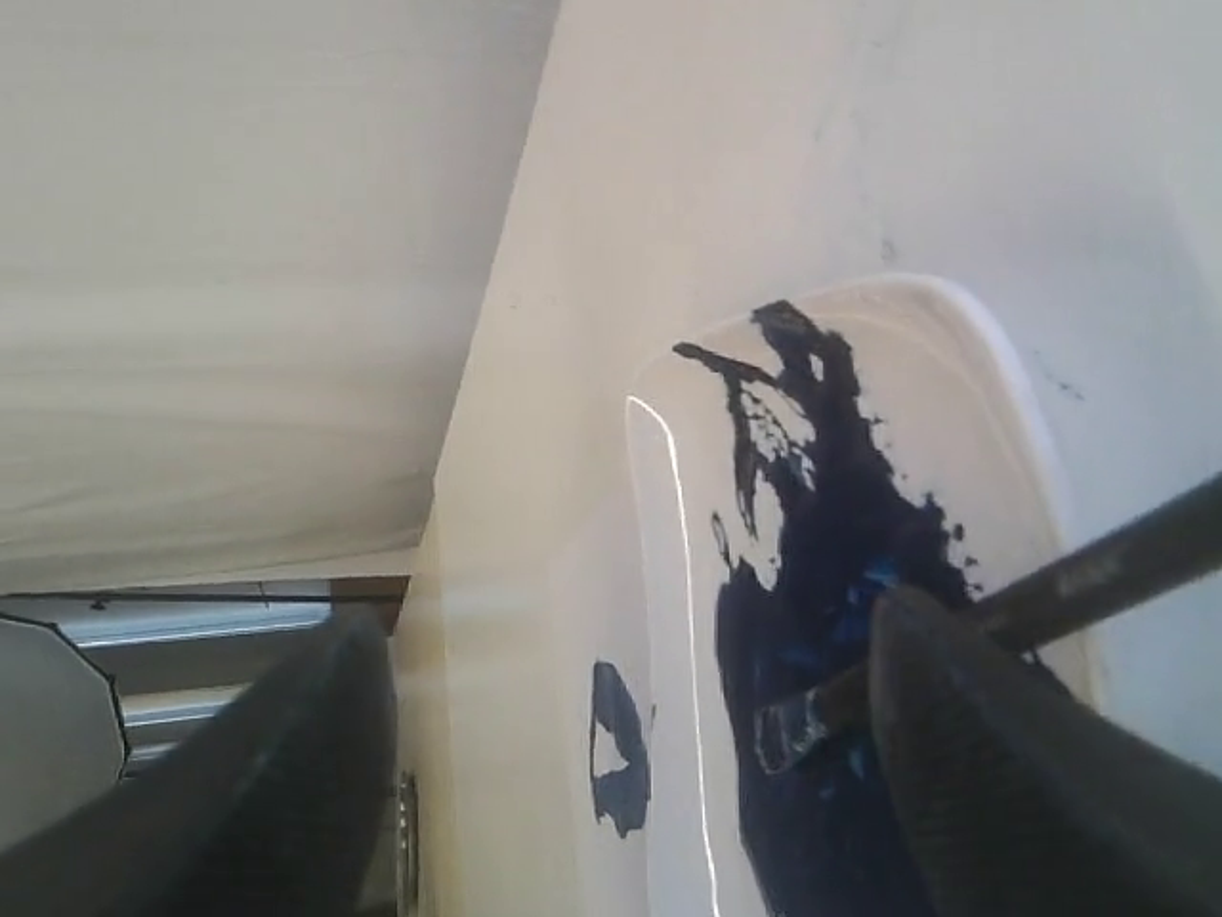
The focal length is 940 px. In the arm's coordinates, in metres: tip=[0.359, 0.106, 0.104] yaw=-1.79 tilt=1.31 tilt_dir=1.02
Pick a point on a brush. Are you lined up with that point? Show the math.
Brush: pixel (1108, 564)
Where the gripper would land if lowered straight down: (1097, 646)
Gap right in the picture ≈ 0.004 m
Gap up in the picture ≈ 0.013 m
Picture right, in the arm's axes = (cos(yaw), sin(yaw)) = (cos(-1.79), sin(-1.79)) = (-0.217, -0.976)
Picture up, in the arm's axes = (-sin(yaw), cos(yaw)) = (0.976, -0.217)
Move = gap right × picture right + gap up × picture up = 0.004 × (-0.217, -0.976) + 0.013 × (0.976, -0.217) = (0.012, -0.007) m
Goal = tip + move = (0.359, 0.106) + (0.012, -0.007) = (0.371, 0.099) m
Length of the move = √(0.012² + (-0.007)²) = 0.014 m
Lined up (within 0.02 m)? 0.014 < 0.02, so yes
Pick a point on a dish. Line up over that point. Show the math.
Dish: pixel (995, 384)
Where the gripper would land if lowered straight down: (1097, 646)
Gap right in the picture ≈ -0.052 m
Gap up in the picture ≈ 0.039 m
Picture right, in the arm's axes = (cos(yaw), sin(yaw)) = (cos(-1.79), sin(-1.79)) = (-0.217, -0.976)
Picture up, in the arm's axes = (-sin(yaw), cos(yaw)) = (0.976, -0.217)
Move = gap right × picture right + gap up × picture up = -0.052 × (-0.217, -0.976) + 0.039 × (0.976, -0.217) = (0.049, 0.042) m
Goal = tip + move = (0.359, 0.106) + (0.049, 0.042) = (0.408, 0.148) m
Length of the move = √(0.049² + 0.042²) = 0.065 m
Already lined up (within 0.02 m)? 0.065 ≥ 0.02, so no
